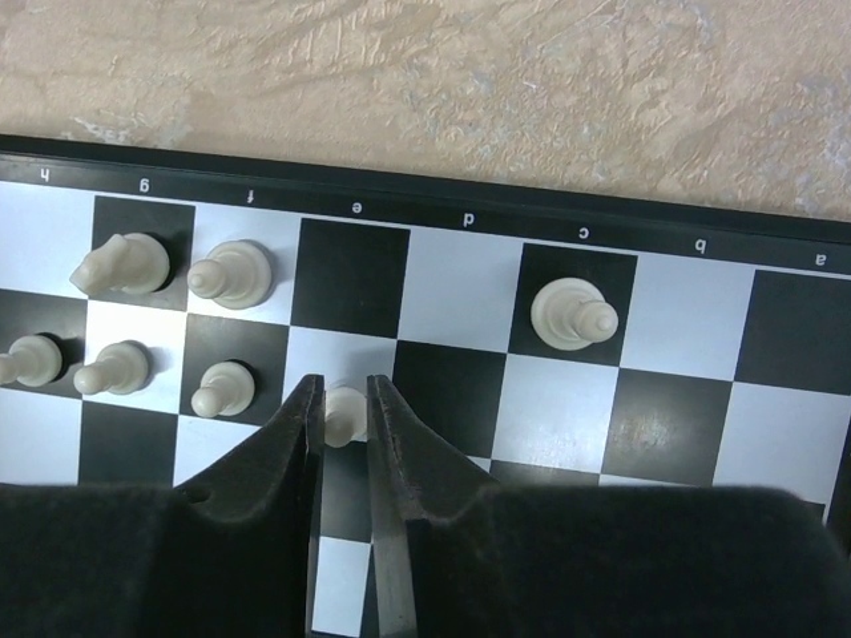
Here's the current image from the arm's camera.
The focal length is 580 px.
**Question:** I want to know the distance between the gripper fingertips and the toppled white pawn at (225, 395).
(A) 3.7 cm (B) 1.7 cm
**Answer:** (A) 3.7 cm

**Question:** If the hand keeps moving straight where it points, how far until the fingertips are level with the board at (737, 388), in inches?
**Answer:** 0.2 in

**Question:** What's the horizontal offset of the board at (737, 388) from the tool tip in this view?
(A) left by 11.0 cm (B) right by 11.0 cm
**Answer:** (B) right by 11.0 cm

